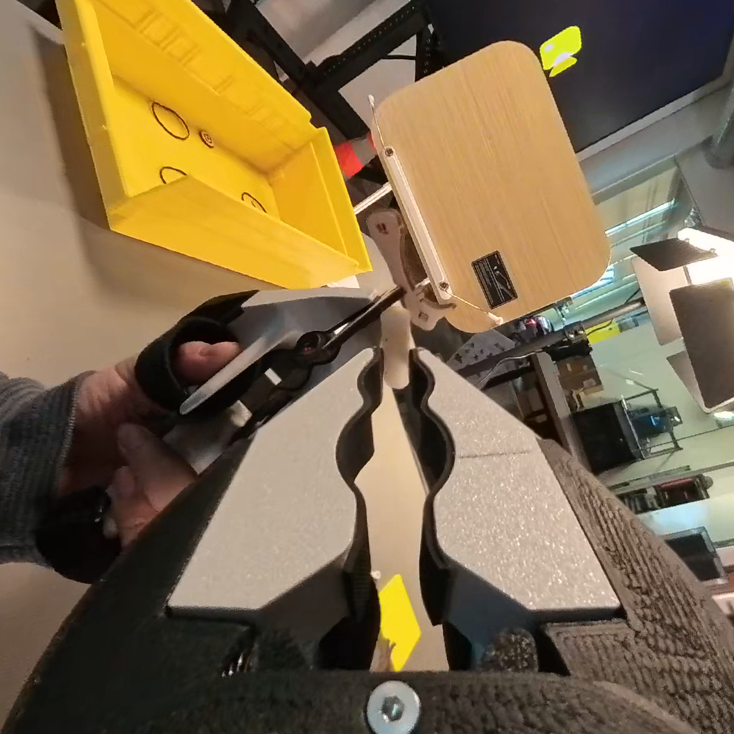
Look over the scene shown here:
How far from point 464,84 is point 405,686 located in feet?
2.341

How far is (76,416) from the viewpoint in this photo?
0.655ft

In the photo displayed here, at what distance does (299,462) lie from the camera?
3.55 inches

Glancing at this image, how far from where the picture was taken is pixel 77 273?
359 mm

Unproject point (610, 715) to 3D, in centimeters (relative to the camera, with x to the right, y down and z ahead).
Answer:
(2.7, 3.8, 4.6)

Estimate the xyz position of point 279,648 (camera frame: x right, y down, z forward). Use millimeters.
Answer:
(-11, 37, 58)

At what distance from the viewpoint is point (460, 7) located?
1.404 m

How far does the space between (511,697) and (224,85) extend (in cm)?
60.9

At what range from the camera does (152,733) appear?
0.048 meters

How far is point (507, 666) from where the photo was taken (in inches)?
2.10

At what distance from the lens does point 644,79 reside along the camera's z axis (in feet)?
6.017

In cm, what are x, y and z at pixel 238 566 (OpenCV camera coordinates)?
(-1.9, 3.1, 7.0)

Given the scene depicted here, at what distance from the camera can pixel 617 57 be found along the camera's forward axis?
5.598 ft

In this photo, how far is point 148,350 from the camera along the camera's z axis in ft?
0.610
